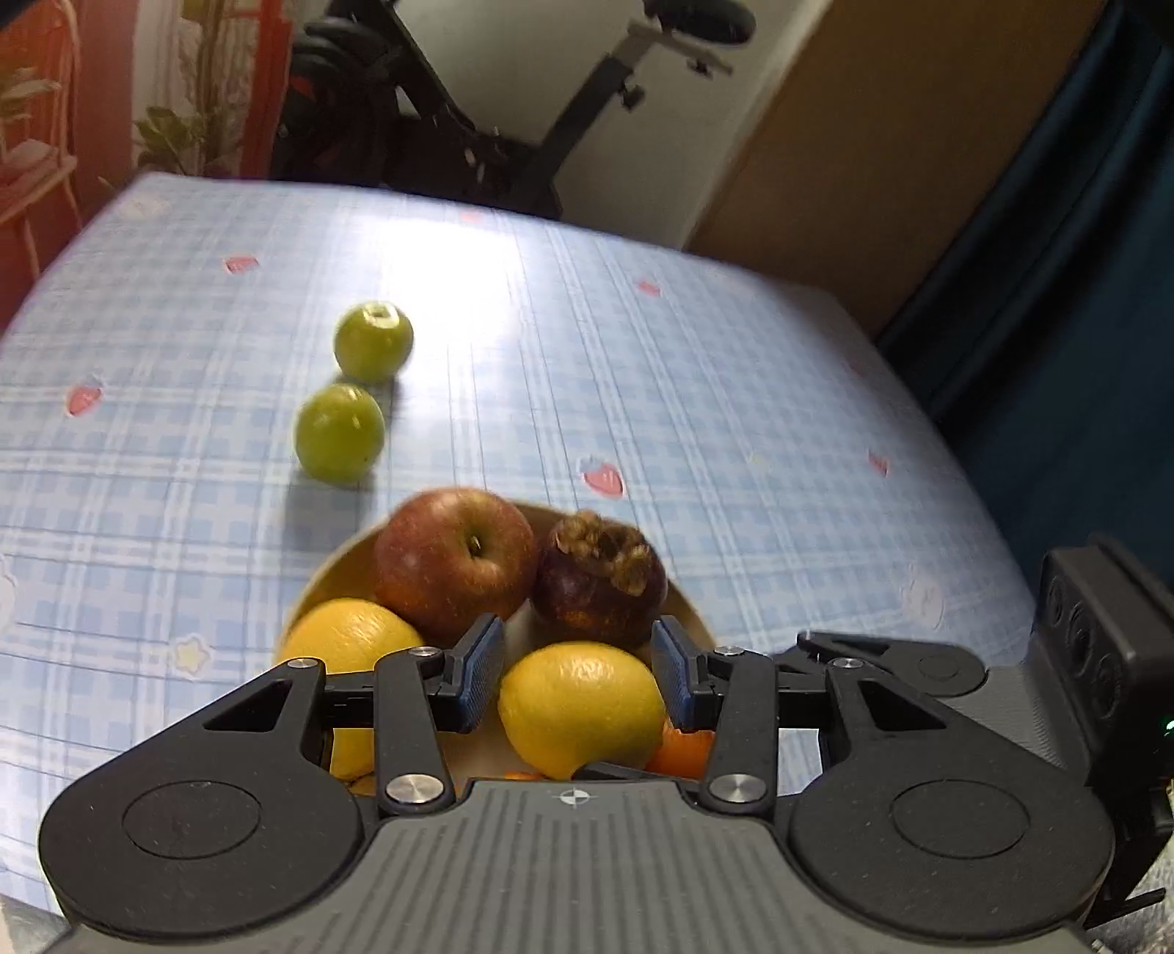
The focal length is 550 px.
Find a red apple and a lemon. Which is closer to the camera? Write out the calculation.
Red apple: pixel (458, 551), depth ≈ 19.0 cm
Lemon: pixel (572, 704), depth ≈ 15.9 cm
Depths: 15.9 < 19.0
Closer to the camera: lemon
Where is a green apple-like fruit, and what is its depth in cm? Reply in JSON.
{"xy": [373, 339], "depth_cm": 27.0}
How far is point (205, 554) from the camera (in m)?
0.205
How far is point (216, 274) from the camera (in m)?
0.305
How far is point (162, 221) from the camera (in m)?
0.317
